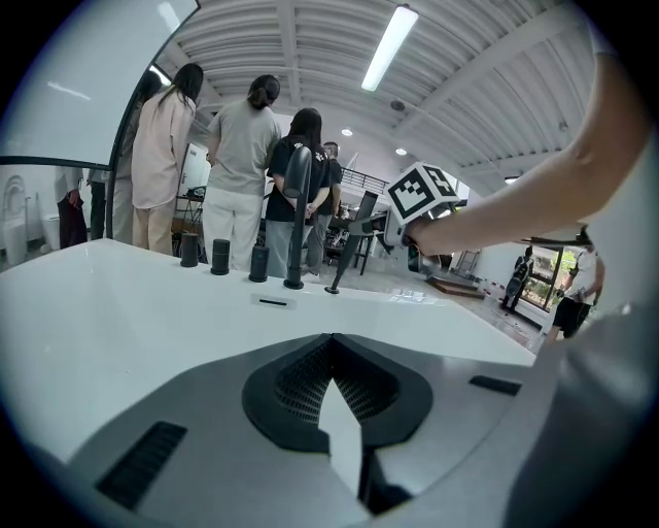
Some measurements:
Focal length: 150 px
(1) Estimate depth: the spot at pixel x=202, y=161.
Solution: 317.2cm
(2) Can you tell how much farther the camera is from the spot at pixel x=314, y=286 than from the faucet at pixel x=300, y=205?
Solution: 8.8cm
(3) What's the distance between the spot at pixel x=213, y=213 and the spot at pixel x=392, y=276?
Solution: 295.3cm
